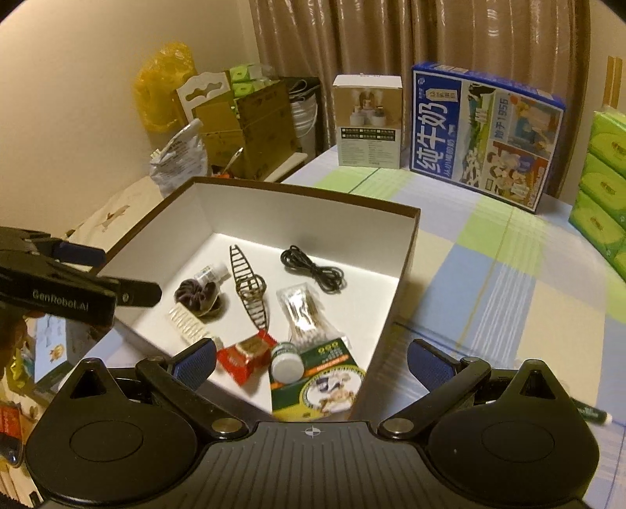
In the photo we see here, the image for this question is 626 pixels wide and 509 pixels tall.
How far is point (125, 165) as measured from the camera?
1316mm

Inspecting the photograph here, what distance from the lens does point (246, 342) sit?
310mm

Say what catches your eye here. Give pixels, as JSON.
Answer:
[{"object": "white-lined cardboard box", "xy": [407, 250]}]

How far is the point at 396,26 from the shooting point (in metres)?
1.001

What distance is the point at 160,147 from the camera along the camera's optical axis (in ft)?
4.634

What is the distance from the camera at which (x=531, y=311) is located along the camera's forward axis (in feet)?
1.036

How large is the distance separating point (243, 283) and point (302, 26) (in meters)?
1.681

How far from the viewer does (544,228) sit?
0.415 meters

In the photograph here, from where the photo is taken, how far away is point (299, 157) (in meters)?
1.433

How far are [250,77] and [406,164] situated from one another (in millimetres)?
1037

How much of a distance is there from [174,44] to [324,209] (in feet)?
5.090

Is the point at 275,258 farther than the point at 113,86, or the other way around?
the point at 113,86

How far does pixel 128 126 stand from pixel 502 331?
1763mm

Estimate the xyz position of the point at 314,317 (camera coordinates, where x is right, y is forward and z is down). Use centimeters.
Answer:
(0.1, 33.0, 5.3)

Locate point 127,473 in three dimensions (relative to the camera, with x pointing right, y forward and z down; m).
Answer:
(-0.034, 0.036, 0.037)

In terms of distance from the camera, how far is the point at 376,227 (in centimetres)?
34.1

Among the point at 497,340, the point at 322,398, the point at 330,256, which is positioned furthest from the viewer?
the point at 330,256
